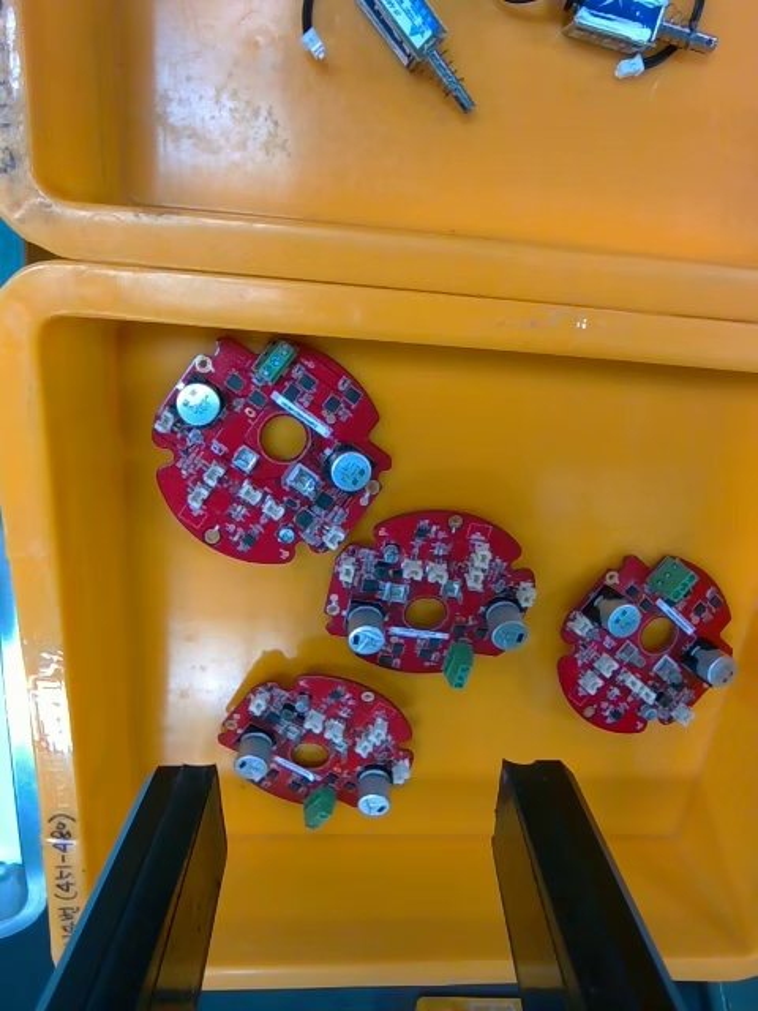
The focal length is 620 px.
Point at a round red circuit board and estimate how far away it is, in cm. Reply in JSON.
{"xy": [466, 566], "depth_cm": 27.2}
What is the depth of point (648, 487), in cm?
27.9
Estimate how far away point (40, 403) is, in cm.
18.9
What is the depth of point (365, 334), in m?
0.186
